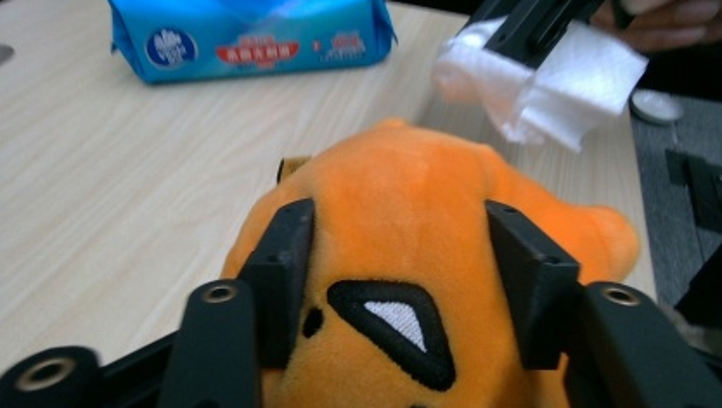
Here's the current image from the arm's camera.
Pixel (128, 165) vs pixel (594, 256), which is nearer the lens?
Pixel (594, 256)
Compared with pixel (314, 312), is pixel (658, 116) farther from the camera? Reply YES or NO.
YES
